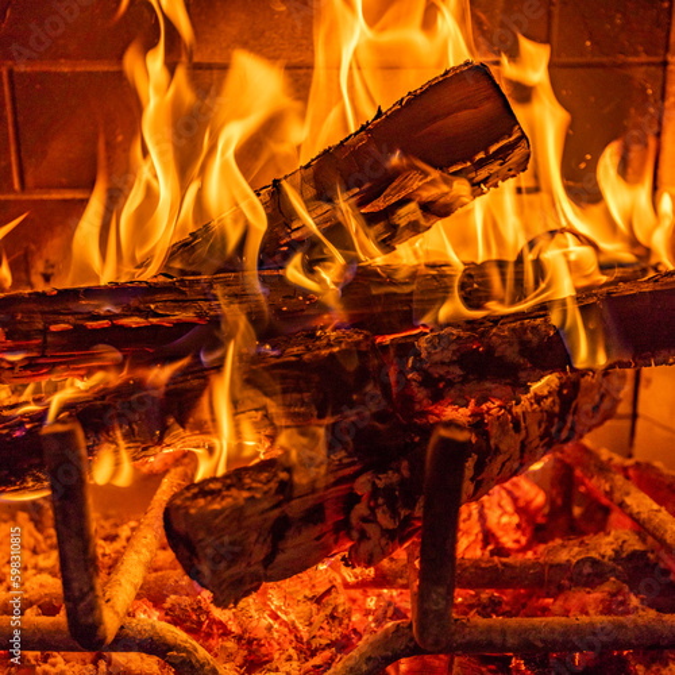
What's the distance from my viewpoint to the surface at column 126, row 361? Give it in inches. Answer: 25.7 inches
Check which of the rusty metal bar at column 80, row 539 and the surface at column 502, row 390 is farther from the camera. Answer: the surface at column 502, row 390
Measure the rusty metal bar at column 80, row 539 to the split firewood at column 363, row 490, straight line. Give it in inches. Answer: 7.9 inches
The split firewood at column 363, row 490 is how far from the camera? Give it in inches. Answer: 22.2 inches
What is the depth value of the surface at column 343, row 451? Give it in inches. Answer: 22.4 inches
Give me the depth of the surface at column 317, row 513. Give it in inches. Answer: 21.8 inches
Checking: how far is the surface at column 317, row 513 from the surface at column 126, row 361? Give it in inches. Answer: 8.8 inches
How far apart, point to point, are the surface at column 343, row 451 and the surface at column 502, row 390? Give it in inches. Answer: 5.7 inches
